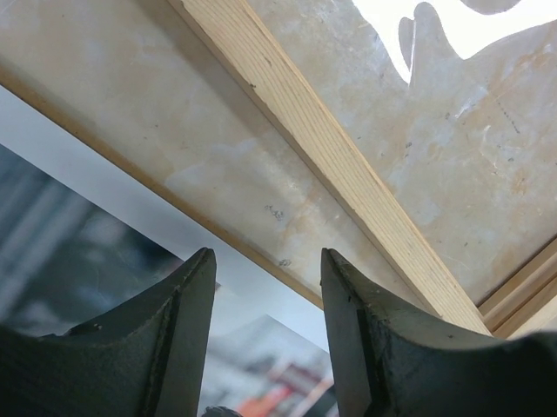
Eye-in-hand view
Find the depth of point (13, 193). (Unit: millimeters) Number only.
130
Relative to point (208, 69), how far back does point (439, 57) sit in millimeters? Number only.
24
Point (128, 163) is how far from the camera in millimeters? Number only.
141
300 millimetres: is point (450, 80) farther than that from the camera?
No
